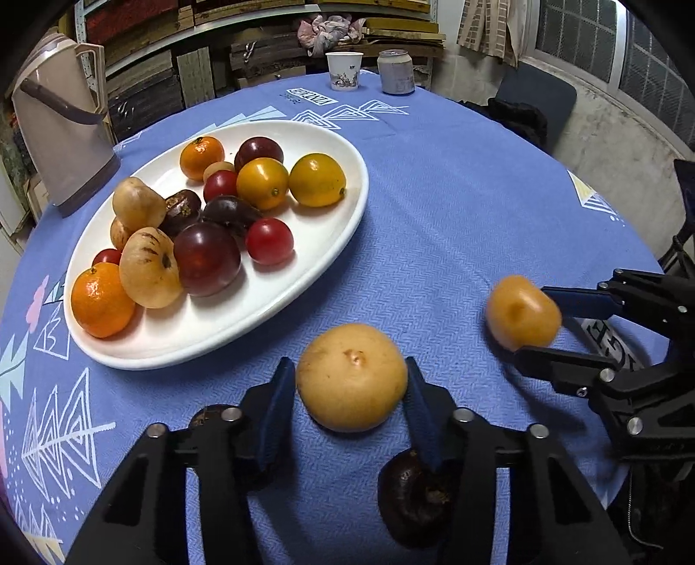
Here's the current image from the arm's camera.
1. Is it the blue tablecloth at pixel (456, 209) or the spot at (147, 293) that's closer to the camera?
the spot at (147, 293)
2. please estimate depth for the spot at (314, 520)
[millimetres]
86 millimetres
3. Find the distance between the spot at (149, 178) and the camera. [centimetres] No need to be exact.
20 centimetres
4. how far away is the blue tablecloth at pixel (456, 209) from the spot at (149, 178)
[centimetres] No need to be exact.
30 centimetres
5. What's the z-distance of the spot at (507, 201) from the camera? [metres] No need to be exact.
0.21 metres
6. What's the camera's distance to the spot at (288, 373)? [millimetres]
109 millimetres
